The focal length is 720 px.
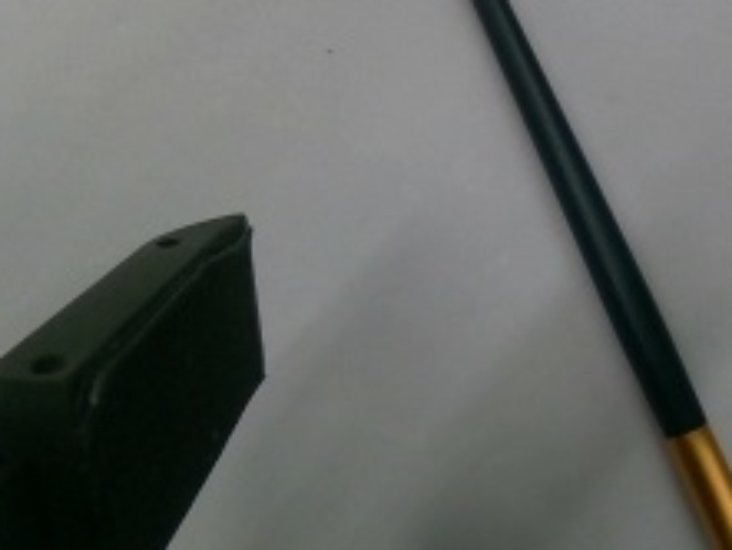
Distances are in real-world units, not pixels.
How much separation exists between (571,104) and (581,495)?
2.69 inches

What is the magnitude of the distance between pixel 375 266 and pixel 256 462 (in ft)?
0.127

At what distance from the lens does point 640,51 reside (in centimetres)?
12.3

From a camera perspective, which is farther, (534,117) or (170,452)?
(534,117)

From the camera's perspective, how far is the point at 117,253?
13.8 centimetres

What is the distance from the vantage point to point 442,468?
0.403 feet

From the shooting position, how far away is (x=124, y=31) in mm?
143

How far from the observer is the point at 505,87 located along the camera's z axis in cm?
12.8

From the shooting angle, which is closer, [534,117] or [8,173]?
[534,117]

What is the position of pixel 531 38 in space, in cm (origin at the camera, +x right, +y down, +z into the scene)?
(3.1, -4.4, 12.8)

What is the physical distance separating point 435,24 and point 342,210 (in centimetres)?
3.9

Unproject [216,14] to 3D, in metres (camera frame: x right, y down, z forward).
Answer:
(-0.027, -0.049, 0.140)

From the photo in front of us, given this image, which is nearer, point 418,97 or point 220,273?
point 220,273

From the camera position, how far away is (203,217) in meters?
0.136

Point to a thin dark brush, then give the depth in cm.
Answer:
(577, 177), 12.0 cm

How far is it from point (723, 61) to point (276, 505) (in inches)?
4.38

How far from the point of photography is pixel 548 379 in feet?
0.397

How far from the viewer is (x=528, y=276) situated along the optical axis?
0.123 meters
